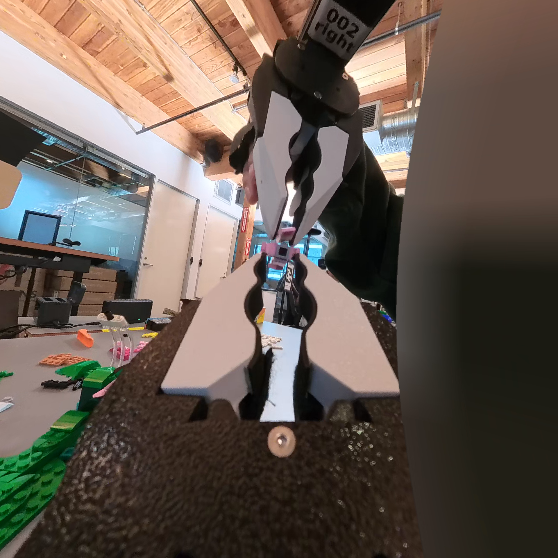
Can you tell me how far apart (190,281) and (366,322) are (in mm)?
5097

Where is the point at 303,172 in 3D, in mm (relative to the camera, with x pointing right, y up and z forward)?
(21, 88, 194)

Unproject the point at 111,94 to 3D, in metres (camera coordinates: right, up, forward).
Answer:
(-2.344, 2.571, 3.270)

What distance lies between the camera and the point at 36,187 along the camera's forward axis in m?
2.865

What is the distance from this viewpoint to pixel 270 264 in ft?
0.490

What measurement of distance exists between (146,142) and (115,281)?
2.294 meters

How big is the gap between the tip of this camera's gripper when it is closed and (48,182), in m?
4.214

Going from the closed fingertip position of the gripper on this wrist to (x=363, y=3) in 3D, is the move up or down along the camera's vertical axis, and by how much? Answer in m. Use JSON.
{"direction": "up", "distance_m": 0.159}

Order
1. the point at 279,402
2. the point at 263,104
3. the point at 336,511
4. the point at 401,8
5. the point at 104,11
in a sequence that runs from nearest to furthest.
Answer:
the point at 336,511 < the point at 263,104 < the point at 279,402 < the point at 401,8 < the point at 104,11

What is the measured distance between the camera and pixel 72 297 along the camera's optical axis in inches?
20.88

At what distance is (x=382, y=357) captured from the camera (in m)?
0.073

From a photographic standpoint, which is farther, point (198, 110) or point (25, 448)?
point (198, 110)

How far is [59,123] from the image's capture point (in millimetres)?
2925

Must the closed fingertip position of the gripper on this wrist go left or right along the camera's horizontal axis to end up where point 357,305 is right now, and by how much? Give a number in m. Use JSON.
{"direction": "right", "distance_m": 0.031}

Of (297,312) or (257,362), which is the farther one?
(297,312)

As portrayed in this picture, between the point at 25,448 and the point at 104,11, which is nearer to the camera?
the point at 25,448

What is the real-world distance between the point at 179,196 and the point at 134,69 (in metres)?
1.815

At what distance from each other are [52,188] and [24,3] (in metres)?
1.860

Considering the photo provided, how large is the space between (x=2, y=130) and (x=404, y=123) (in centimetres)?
303.0

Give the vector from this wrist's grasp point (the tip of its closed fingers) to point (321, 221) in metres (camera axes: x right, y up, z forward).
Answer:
(0.054, 0.060, 0.150)

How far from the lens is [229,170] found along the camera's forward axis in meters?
4.465

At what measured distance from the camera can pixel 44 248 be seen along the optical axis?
1278 millimetres

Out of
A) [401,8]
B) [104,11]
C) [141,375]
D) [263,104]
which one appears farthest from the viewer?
[104,11]

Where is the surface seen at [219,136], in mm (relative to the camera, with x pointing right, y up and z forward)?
(-1091, 2631, 4320)

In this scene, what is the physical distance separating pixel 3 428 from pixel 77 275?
200.1 centimetres

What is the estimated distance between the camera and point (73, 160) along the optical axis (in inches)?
123.26

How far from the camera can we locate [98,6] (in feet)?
6.906
